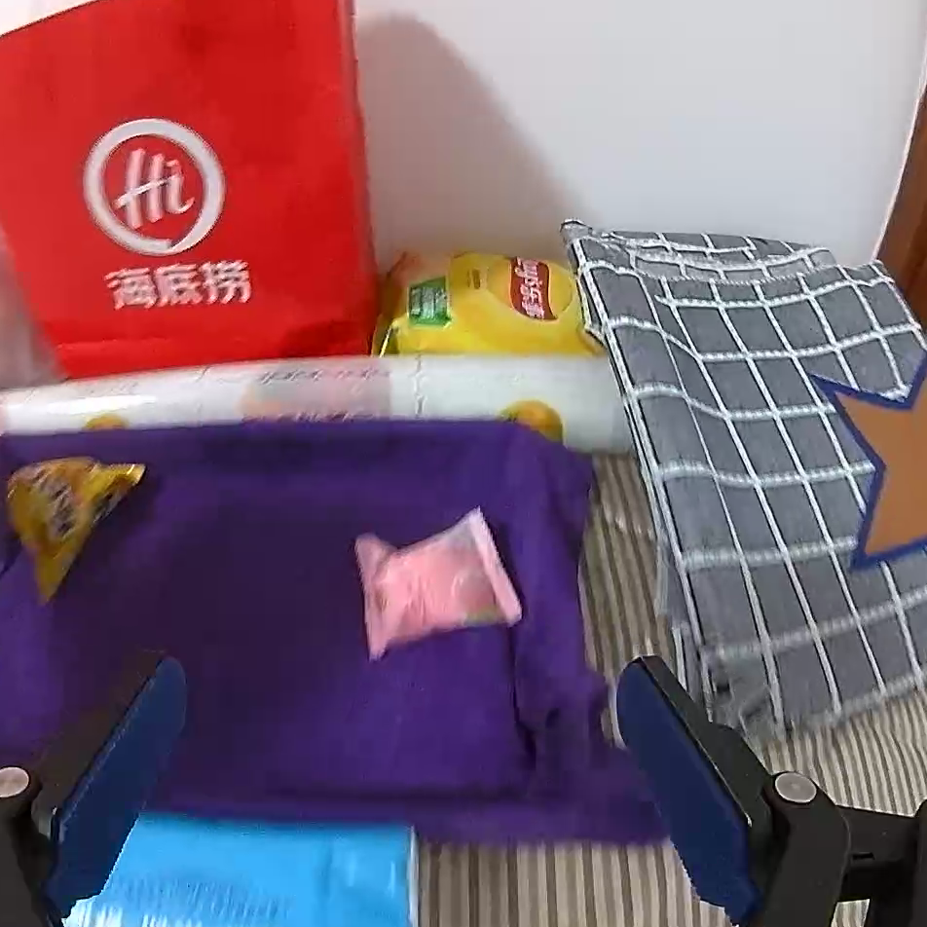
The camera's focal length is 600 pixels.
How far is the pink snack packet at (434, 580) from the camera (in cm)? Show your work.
Actual span ≈ 6.6 cm
Endpoints: (364, 598), (501, 563)
Span in the image = √((501 − 364)² + (598 − 563)²) = 141 px
Depth = focal length × actual span / span in the image = 600 × 6.6 / 141 = 28.1 cm
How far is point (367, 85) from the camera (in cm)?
33.2
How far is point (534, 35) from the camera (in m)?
0.300
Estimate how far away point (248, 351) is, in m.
0.359
